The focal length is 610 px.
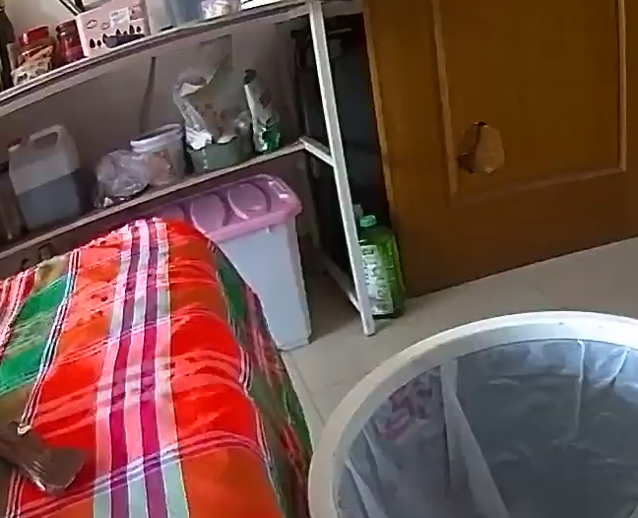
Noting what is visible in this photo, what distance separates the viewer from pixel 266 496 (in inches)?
8.74

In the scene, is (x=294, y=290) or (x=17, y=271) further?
(x=17, y=271)

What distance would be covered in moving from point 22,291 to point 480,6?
3.502 feet

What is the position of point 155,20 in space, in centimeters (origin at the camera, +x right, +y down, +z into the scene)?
(-35.8, -50.9, 117.3)

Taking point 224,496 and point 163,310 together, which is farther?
point 163,310

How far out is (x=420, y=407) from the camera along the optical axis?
0.354m

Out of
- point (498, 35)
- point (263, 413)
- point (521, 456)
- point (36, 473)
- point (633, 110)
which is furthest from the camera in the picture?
point (633, 110)

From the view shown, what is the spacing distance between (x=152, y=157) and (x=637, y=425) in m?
1.198

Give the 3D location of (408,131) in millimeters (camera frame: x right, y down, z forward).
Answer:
(177, -275, 1272)

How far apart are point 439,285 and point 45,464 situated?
1217mm

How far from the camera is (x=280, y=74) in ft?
4.762

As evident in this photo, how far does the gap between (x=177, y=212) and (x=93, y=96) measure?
39.2 cm

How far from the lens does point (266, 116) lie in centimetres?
136.2

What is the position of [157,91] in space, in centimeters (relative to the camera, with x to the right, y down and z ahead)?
(-40.8, -42.5, 143.0)

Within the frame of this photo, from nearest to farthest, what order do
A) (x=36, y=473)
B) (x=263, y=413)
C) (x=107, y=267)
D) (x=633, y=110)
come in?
(x=36, y=473) < (x=263, y=413) < (x=107, y=267) < (x=633, y=110)

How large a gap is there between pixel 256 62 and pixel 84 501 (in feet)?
4.390

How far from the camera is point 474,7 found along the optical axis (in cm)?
119.9

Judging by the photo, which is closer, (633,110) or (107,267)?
(107,267)

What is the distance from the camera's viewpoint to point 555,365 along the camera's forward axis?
344mm

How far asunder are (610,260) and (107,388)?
1.383m

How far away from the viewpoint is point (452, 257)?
1.380 m

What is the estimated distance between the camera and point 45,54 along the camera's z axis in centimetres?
120.3

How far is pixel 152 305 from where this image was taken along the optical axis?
392 mm
